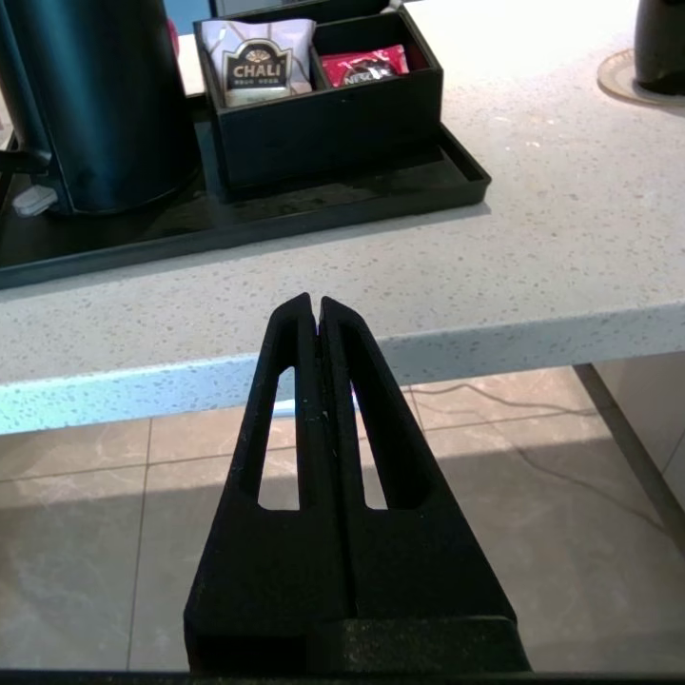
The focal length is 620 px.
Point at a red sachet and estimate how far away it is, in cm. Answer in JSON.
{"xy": [381, 68], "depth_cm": 49.1}
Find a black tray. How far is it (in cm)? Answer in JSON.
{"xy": [39, 248], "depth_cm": 45.2}
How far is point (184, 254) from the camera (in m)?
0.429
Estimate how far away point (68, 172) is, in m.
0.448
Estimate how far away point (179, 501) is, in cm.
130.3
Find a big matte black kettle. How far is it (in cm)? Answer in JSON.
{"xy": [82, 50], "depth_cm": 40.1}
